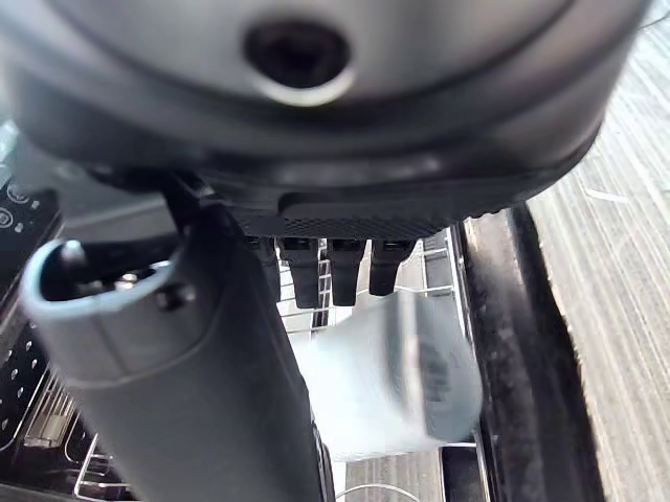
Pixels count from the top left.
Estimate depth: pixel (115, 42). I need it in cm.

About 4.0 cm

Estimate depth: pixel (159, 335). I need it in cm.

About 4.7 cm

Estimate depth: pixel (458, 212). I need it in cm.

About 7.0 cm

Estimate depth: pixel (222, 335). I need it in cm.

About 5.3 cm

